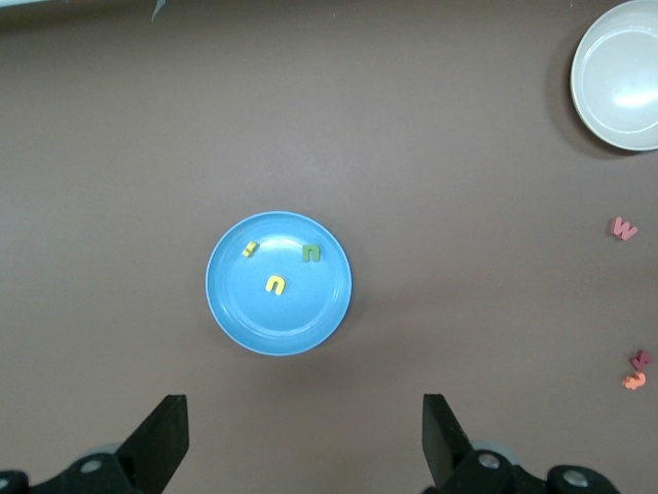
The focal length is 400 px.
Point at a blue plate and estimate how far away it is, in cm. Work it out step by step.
Position in the image: (289, 323)
Opposite edges: (206, 284), (351, 284)
Apparent span = 351 − 206 = 145 px
Real span ≈ 19.7 cm
Distance from the camera = focal length × real span ÷ apparent span = 400 × 19.7 ÷ 145 = 54.3 cm
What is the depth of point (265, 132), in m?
0.549
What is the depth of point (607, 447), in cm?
58.9
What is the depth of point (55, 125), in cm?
54.2
